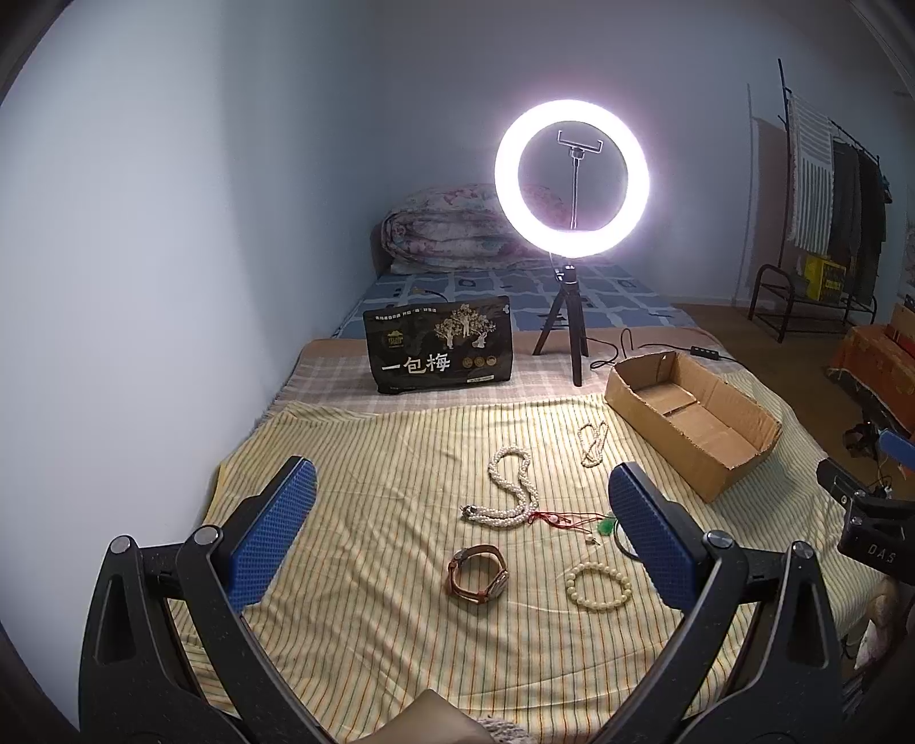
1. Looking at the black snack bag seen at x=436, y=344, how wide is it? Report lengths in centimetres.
14.1 centimetres
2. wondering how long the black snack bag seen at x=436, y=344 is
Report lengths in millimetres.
235 millimetres
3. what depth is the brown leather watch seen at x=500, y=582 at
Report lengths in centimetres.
27.8 centimetres
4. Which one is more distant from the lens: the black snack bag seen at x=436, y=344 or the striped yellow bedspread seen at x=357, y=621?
the black snack bag
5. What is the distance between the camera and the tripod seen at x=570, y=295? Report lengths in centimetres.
57.7 centimetres
